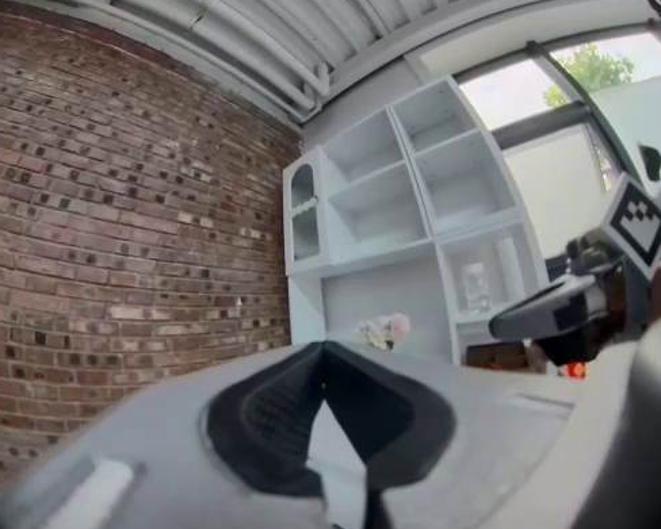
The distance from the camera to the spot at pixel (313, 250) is 90.8 centimetres.
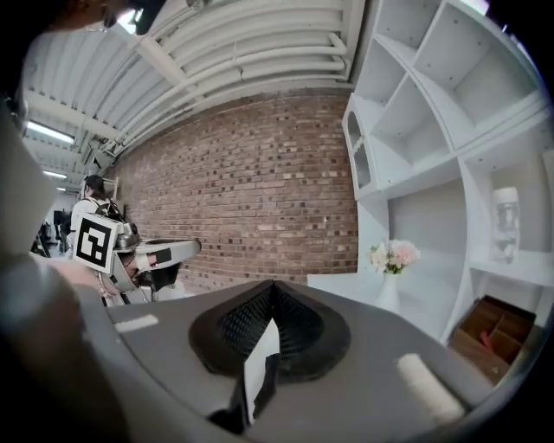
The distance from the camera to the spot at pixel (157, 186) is 129.1 centimetres.
